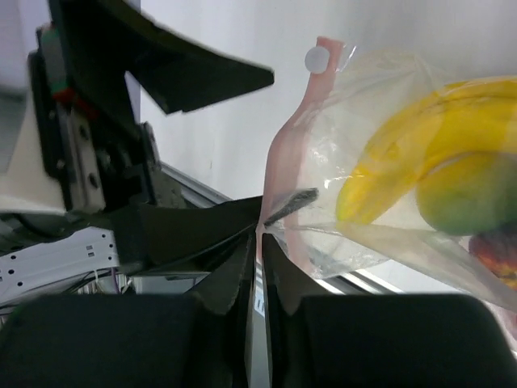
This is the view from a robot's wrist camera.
How far should you strafe to line up with the green-yellow fruit located at (467, 198)? I need it in centimeters. No need to be exact. Digits only. Positive means right. 17
How far forward along the approach axis does the green-yellow fruit located at (467, 198) sit relative to the gripper's fingertips? I need it in centimeters. No need to be exact. Digits only. 8
